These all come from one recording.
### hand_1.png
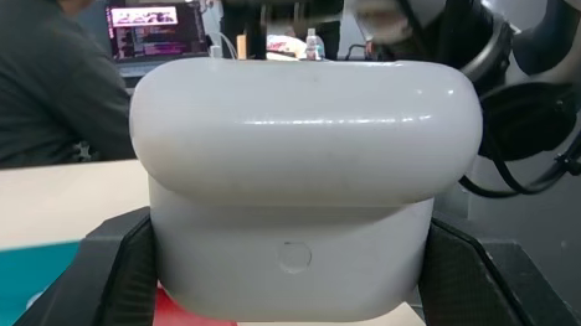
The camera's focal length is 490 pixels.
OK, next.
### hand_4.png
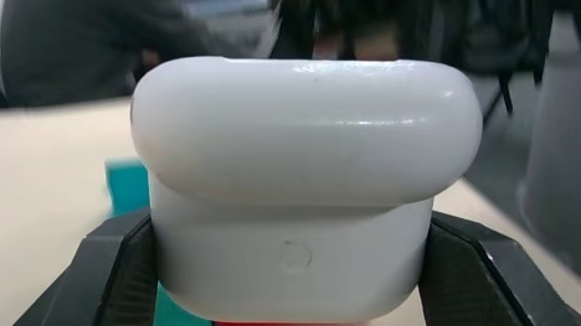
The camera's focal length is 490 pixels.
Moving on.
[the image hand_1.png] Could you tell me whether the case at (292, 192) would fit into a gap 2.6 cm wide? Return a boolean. False
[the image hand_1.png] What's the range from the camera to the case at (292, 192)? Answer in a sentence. Seen from the camera, the case at (292, 192) lies at a depth of 7.6 cm.
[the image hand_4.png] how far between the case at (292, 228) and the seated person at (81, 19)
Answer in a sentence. In the real scene, the case at (292, 228) and the seated person at (81, 19) are separated by 93.9 cm, point to point.
